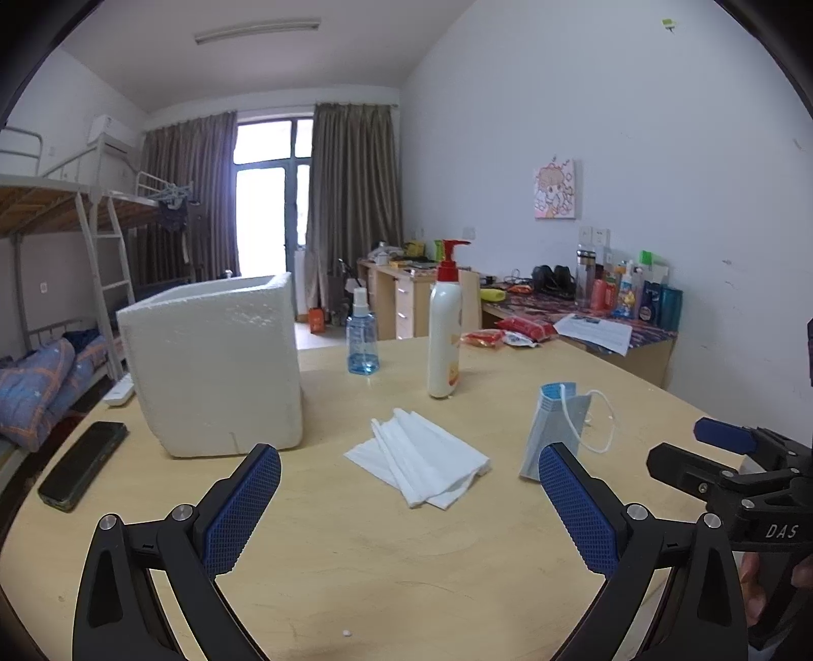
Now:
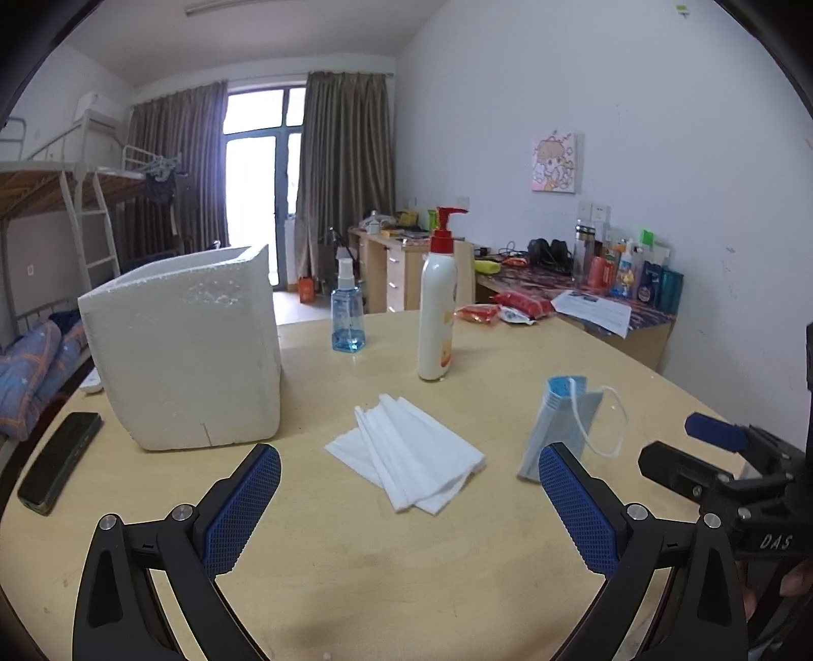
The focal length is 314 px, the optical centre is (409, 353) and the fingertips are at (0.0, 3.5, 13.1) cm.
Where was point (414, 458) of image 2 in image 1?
[426, 463]
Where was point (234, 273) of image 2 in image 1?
[267, 297]
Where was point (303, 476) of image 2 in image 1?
[325, 480]
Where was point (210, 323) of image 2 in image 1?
[243, 342]
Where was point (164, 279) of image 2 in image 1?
[203, 300]
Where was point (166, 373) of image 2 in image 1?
[201, 385]
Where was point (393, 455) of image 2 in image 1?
[407, 460]
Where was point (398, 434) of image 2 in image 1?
[411, 443]
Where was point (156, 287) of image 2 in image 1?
[195, 306]
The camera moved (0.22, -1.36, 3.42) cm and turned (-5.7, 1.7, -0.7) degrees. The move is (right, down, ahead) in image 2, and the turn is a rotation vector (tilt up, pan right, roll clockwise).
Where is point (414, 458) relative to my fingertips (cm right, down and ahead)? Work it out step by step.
Same point in image 1: (426, 463)
Lens distortion: small
Corrected for the turn = (426, 463) rotated by (5.7, -1.7, 0.7) degrees = (415, 429)
Shift in y = 429 − 458 = -29 px
Pixels from centre = 429 − 353 = 76 px
Depth = (focal length × move down − pixels from centre × move ahead) ÷ shift = (314 × (-1.36) − 76 × 3.42) ÷ (-29) = (-427.04 − 259.92) ÷ (-29) = -686.96 ÷ (-29) = 23.7 cm
Right of the camera ≈ 0.5 cm
Down from the camera ≈ 8.2 cm
Offset = (right, down, depth) − fingertips = (0.5, 8.2, 23.7) − (0.0, 3.5, 13.1) = (0.5, 4.7, 10.6) cm
Is that point where the fingertips would close? no
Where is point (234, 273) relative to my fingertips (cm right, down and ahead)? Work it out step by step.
Same point in image 1: (267, 297)
Lens distortion: too large to triangulate
Depth ≈ 19.3 cm
Right of the camera ≈ -12.4 cm
Down from the camera ≈ -5.7 cm
Offset = (right, down, depth) − fingertips = (-12.4, -5.7, 19.3) − (0.0, 3.5, 13.1) = (-12.4, -9.2, 6.2) cm
Is that point where the fingertips would close? no
